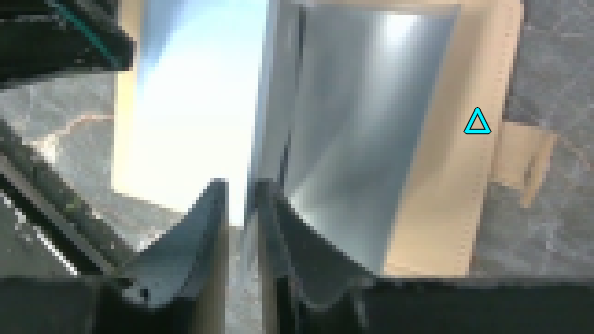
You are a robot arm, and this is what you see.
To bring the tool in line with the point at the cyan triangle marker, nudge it right.
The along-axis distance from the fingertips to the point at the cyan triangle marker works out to 3.1cm.
